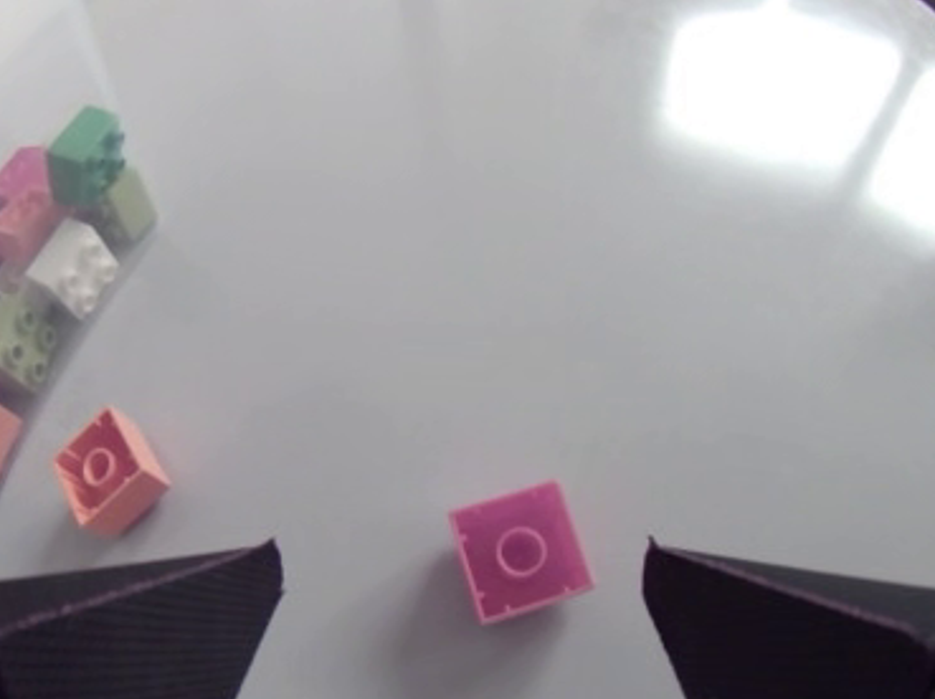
What does the magenta brick at (520, 553) measure across?
A. 10.8 centimetres B. 5.8 centimetres C. 3.2 centimetres
C.
The green brick at (87, 150) and the magenta brick at (520, 553): which of them is farther from the lens?
A. the magenta brick B. the green brick
B.
How far would I have to move to get from the green brick at (87, 150) to the magenta brick at (520, 553) in a straight line?
A. 11.8 centimetres B. 21.7 centimetres
B.
